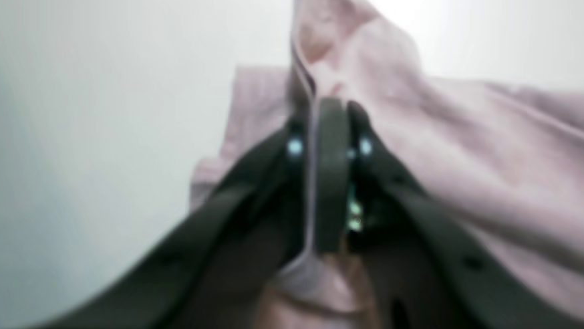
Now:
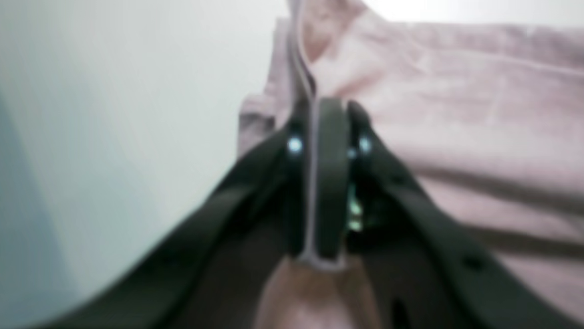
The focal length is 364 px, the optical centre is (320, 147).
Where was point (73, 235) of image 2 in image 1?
[7, 302]
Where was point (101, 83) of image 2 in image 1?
[35, 127]
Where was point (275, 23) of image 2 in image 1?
[238, 66]
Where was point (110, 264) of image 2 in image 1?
out of view
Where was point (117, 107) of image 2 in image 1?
[55, 156]
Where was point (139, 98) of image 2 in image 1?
[81, 146]
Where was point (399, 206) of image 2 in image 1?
on the gripper
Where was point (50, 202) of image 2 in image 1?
out of view
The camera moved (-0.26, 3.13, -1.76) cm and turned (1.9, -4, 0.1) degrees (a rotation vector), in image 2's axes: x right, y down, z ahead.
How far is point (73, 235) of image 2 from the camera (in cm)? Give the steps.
In image 1: (7, 302)
Lens distortion: small
Without the rotation = (7, 302) rotated by (-1.9, 4, -0.1) degrees = (45, 308)
Shift in y = 308 − 235 = 73 px
Pixels from centre = 308 − 147 = 161 px
Depth = (focal length × move down − pixels from centre × move ahead) / shift = (364 × 3.13 − 161 × (-1.76)) / 73 = (1139.32 − (-283.36)) / 73 = 1422.68 / 73 = 19.5 cm
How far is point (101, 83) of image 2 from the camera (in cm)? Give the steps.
In image 1: (35, 127)
Lens distortion: small
Without the rotation = (35, 127) rotated by (-1.9, 4, -0.1) degrees = (74, 140)
Shift in y = 140 − 83 = 57 px
Pixels from centre = 140 − 147 = -7 px
Depth = (focal length × move down − pixels from centre × move ahead) / shift = (364 × 3.13 − (-7) × (-1.76)) / 57 = (1139.32 − 12.32) / 57 = 1127 / 57 = 19.8 cm
